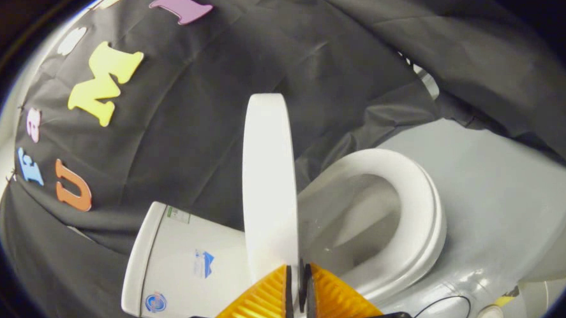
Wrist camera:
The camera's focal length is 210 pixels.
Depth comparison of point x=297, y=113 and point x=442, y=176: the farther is point x=297, y=113.
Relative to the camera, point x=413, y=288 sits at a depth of 37.8 cm.
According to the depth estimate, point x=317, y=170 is 114.6 cm from the camera.
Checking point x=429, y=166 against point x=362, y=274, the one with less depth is point x=362, y=274.
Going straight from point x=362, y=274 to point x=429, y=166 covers 59.1 cm.
